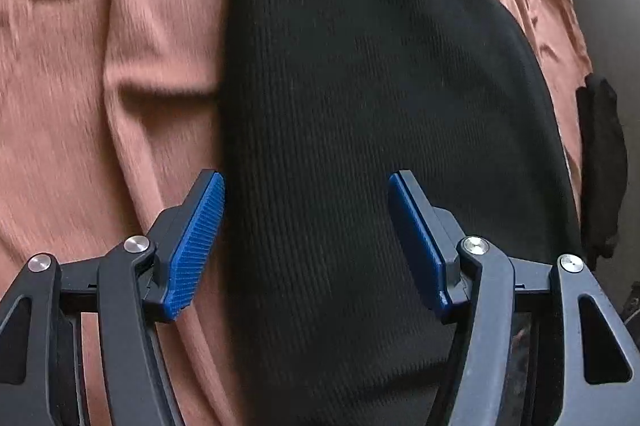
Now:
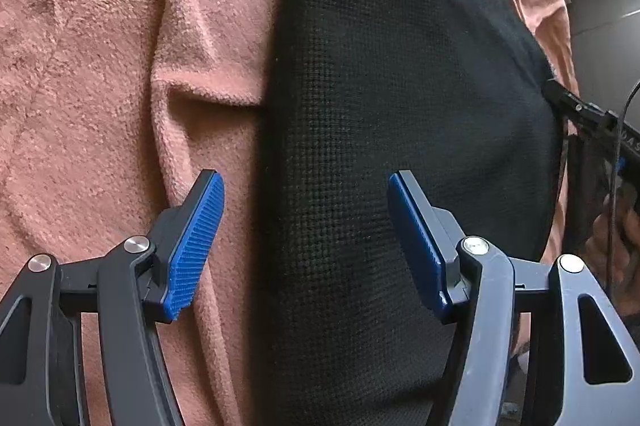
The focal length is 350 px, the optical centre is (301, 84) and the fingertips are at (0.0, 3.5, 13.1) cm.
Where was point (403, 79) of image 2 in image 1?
[374, 51]
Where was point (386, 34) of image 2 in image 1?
[349, 3]
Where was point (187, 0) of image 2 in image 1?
out of view
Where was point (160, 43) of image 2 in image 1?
[110, 43]
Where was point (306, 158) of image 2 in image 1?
[275, 144]
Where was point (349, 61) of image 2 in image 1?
[311, 36]
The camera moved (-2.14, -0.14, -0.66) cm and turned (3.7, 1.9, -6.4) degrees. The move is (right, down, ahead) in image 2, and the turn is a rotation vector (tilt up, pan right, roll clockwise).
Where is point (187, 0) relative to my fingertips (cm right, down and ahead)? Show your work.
Match in image 1: out of view, so can't triangulate
Depth ≈ 12.8 cm
Right of the camera ≈ -4.4 cm
Down from the camera ≈ -3.3 cm
From the fingertips = (right, down, depth) - fingertips = (-4.4, -3.3, 12.8) - (0.0, 3.5, 13.1) = (-4.4, -6.8, -0.3) cm
Between the fingers? no
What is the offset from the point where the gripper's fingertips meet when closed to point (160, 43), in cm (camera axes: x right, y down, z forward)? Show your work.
Match in image 1: (110, 43)
Lens distortion: too large to triangulate
Depth ≈ 12.0 cm
Right of the camera ≈ -5.1 cm
Down from the camera ≈ -1.5 cm
From the fingertips = (right, down, depth) - fingertips = (-5.1, -1.5, 12.0) - (0.0, 3.5, 13.1) = (-5.1, -5.0, -1.1) cm
Between the fingers? no
